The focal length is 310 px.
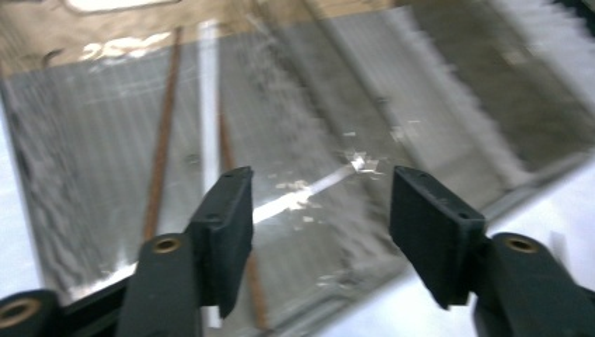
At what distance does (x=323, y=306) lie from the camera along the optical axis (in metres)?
0.21

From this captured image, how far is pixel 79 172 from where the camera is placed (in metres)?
0.21

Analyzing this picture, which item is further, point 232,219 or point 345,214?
point 345,214

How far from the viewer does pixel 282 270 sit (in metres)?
0.21

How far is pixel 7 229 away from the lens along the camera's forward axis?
0.606 ft

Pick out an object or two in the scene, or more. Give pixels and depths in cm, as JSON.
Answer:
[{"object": "white chopstick", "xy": [209, 106], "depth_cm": 25.0}]

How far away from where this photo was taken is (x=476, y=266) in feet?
0.23

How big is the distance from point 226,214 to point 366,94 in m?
0.25

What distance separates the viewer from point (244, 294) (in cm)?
20.1

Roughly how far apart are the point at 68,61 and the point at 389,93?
0.28 metres

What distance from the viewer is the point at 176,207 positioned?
0.695 ft

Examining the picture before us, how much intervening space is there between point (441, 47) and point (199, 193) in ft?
0.92

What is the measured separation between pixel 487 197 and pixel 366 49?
0.620 ft

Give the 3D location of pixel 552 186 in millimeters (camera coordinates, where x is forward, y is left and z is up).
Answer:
(310, -261, -18)

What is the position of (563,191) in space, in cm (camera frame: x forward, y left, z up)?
(31.1, -27.4, -2.3)

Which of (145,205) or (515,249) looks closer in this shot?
(515,249)

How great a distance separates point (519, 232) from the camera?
0.28 m

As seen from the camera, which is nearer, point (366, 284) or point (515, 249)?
point (515, 249)
